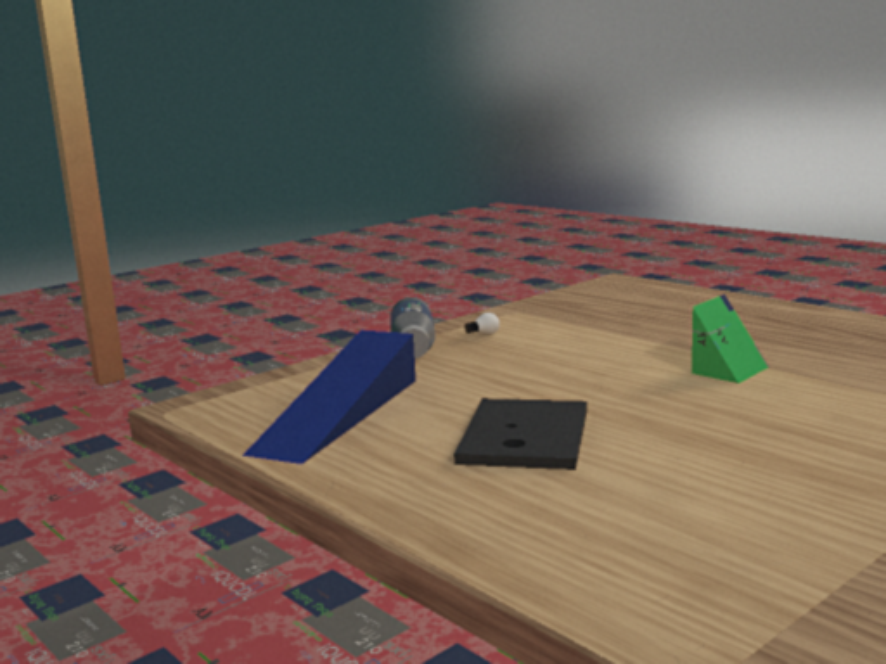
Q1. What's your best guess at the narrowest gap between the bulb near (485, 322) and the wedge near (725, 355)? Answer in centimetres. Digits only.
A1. 22.5

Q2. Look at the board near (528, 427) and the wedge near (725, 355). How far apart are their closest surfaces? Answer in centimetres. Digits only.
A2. 13.5

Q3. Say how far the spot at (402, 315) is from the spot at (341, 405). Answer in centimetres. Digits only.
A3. 19.3

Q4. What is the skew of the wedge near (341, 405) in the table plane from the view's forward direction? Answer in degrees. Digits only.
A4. 25

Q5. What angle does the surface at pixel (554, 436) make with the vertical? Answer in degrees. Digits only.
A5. 90

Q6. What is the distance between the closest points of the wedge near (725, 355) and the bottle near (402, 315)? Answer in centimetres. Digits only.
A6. 24.6

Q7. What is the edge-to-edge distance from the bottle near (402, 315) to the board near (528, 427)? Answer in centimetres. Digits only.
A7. 13.6

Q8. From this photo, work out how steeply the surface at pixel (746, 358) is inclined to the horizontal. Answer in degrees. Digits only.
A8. 53

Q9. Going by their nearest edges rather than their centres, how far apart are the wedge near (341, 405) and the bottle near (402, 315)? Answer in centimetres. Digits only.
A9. 3.6

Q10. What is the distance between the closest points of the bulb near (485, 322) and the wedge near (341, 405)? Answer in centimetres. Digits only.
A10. 13.7

